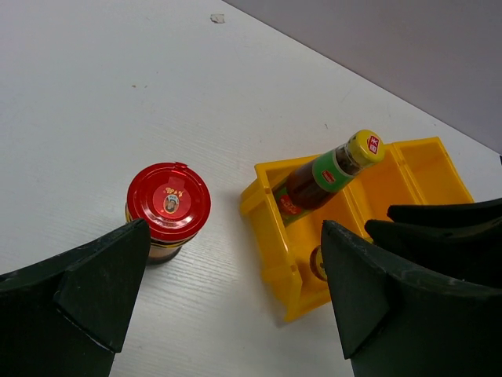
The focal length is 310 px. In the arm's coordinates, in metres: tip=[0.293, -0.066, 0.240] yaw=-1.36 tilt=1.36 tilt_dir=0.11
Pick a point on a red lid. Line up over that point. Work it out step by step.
Red lid: at (168, 195)
Where the gripper would land: (157, 289)
Error right in the picture ≈ -0.020 m, ignoring height (the point only appears right of the landing spot because of the viewpoint)
Error up in the picture ≈ 0.053 m
Picture right, in the arm's axes = (cos(yaw), sin(yaw)) = (cos(-1.36), sin(-1.36)) = (0.209, -0.978)
Picture up, in the arm's axes = (-sin(yaw), cos(yaw)) = (0.978, 0.209)
Move = error right × picture right + error up × picture up = -0.020 × (0.209, -0.978) + 0.053 × (0.978, 0.209) = (0.048, 0.031) m
Target = tip + move = (0.293, -0.066) + (0.048, 0.031) = (0.341, -0.035) m
Distance to move = √(0.048² + 0.031²) = 0.057 m
Lined up before the move (within 0.02 m)? 0.057 ≥ 0.02, so no
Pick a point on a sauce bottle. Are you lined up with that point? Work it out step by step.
Sauce bottle: at (311, 184)
Where the gripper would land: (157, 289)
Error right in the picture ≈ 0.123 m
Error up in the picture ≈ 0.096 m
Picture right, in the arm's axes = (cos(yaw), sin(yaw)) = (cos(-1.36), sin(-1.36)) = (0.209, -0.978)
Picture up, in the arm's axes = (-sin(yaw), cos(yaw)) = (0.978, 0.209)
Move = error right × picture right + error up × picture up = 0.123 × (0.209, -0.978) + 0.096 × (0.978, 0.209) = (0.120, -0.100) m
Target = tip + move = (0.293, -0.066) + (0.120, -0.100) = (0.413, -0.166) m
Distance to move = √(0.120² + (-0.100)²) = 0.156 m
Lined up (within 0.02 m)? 0.156 ≥ 0.02, so no
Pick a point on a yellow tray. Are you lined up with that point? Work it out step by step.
Yellow tray: at (409, 170)
Where the gripper would land: (157, 289)
Error right in the picture ≈ 0.327 m
Error up in the picture ≈ 0.177 m
Picture right, in the arm's axes = (cos(yaw), sin(yaw)) = (cos(-1.36), sin(-1.36)) = (0.209, -0.978)
Picture up, in the arm's axes = (-sin(yaw), cos(yaw)) = (0.978, 0.209)
Move = error right × picture right + error up × picture up = 0.327 × (0.209, -0.978) + 0.177 × (0.978, 0.209) = (0.241, -0.283) m
Target = tip + move = (0.293, -0.066) + (0.241, -0.283) = (0.534, -0.349) m
Distance to move = √(0.241² + (-0.283)²) = 0.372 m
Lined up (within 0.02 m)? 0.372 ≥ 0.02, so no
